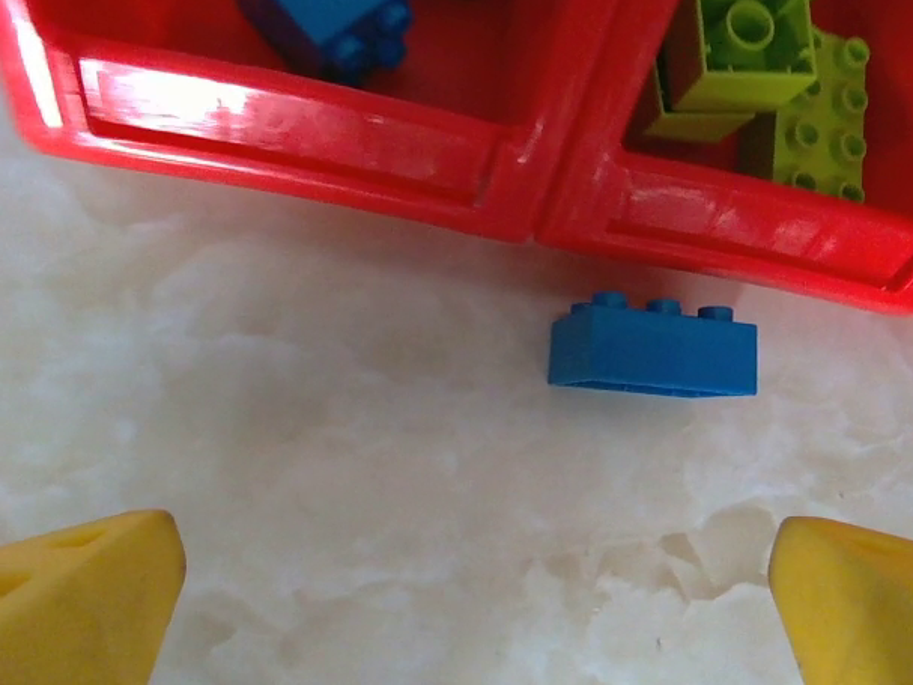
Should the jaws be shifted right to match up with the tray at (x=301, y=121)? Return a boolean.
false

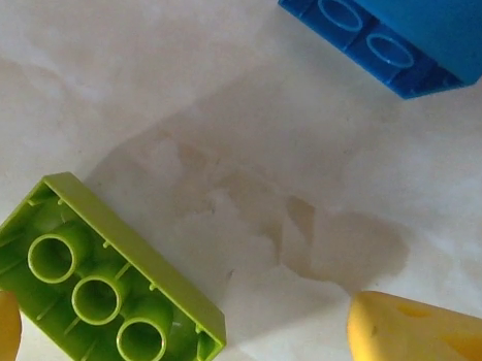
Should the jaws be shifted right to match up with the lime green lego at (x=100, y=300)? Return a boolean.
false

